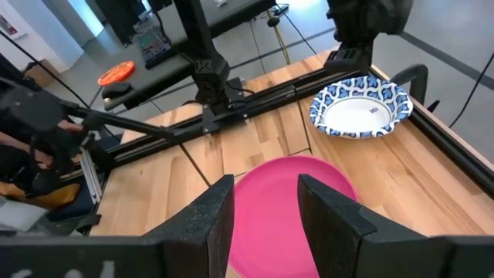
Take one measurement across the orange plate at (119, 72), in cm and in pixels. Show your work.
Real size ≈ 15.7 cm
Edge pixels: (98, 83), (134, 65)
Apparent size = √((134 − 98)² + (83 − 65)²) = 40 px
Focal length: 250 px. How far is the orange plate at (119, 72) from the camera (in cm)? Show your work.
Distance from the camera = focal length × real size ÷ apparent size = 250 × 15.7 ÷ 40 = 98.1 cm
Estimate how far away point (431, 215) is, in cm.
35.8
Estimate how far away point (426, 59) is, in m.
1.851
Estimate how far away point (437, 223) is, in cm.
34.9
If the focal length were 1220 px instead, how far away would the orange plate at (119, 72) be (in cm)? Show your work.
Distance from the camera = focal length × real size ÷ apparent size = 1220 × 15.7 ÷ 40 = 478.9 cm
